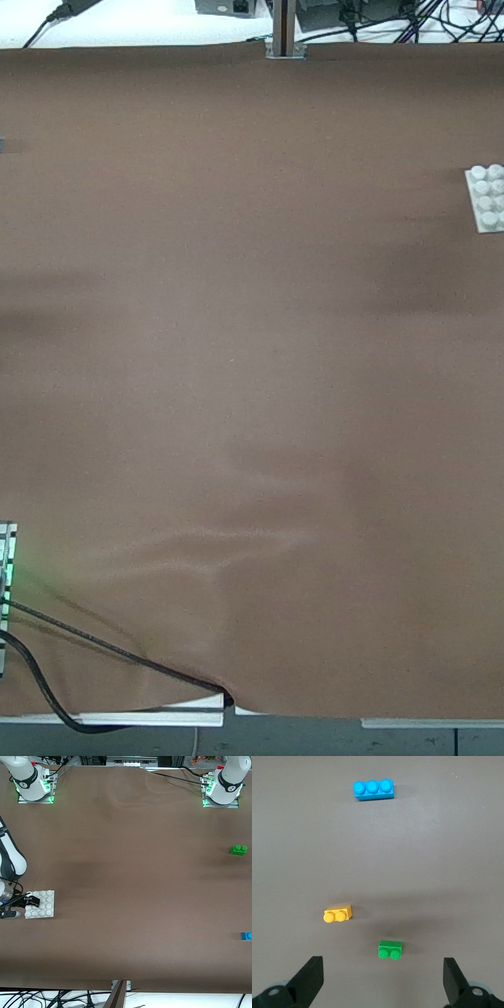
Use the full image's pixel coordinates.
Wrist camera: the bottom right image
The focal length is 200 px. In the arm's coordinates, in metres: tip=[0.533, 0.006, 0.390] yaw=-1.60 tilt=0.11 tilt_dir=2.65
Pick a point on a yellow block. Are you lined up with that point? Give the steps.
Yellow block: pixel (338, 913)
Spot straight below the gripper: (400, 879)
Offset right in the picture: about -0.159 m
Offset up in the picture: about -0.076 m
Picture right, in the arm's axes = (cos(yaw), sin(yaw)) = (cos(-1.60), sin(-1.60)) = (-0.029, -1.000)
Picture up, in the arm's axes = (-sin(yaw), cos(yaw)) = (1.000, -0.029)
Move = offset right * picture right + offset up * picture up = -0.159 * (-0.029, -1.000) + (-0.076) * (1.000, -0.029) = (-0.071, 0.161) m
Goal = tip + move = (0.533, 0.006) + (-0.071, 0.161) = (0.462, 0.167) m
Length of the move = sqrt((-0.071)^2 + 0.161^2) = 0.176 m
Lined up (within 0.02 m)? 0.176 >= 0.02, so no
